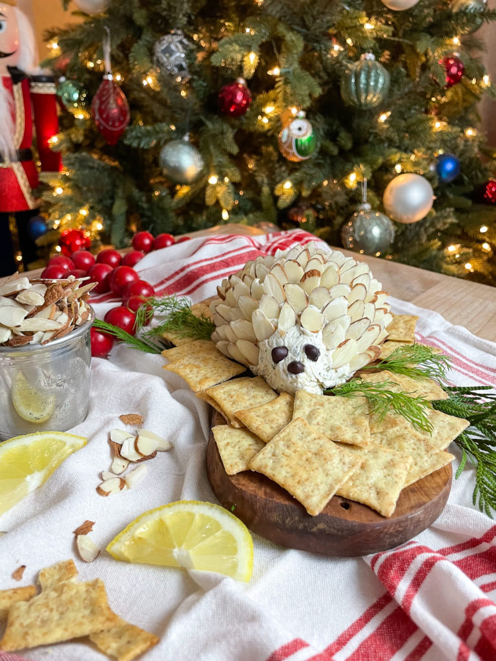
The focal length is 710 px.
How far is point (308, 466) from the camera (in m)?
0.373
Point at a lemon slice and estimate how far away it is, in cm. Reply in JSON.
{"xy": [188, 540], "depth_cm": 36.5}
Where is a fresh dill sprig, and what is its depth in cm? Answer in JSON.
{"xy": [387, 401], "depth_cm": 41.4}
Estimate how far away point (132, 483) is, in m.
0.407
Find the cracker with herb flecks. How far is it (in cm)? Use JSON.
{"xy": [306, 464], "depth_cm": 37.4}
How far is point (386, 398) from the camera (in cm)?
41.6
